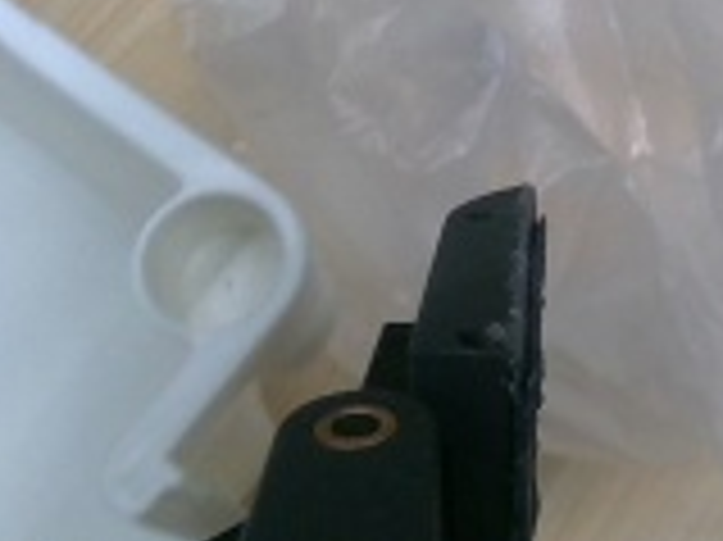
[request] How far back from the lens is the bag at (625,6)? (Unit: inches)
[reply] 7.7 inches
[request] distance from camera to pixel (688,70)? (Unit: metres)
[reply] 0.190 metres
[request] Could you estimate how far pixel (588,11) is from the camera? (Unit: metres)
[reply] 0.198 metres
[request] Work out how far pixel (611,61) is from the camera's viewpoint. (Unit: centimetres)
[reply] 19.5 centimetres
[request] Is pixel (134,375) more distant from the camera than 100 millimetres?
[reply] Yes
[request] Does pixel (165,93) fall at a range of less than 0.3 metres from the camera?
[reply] Yes
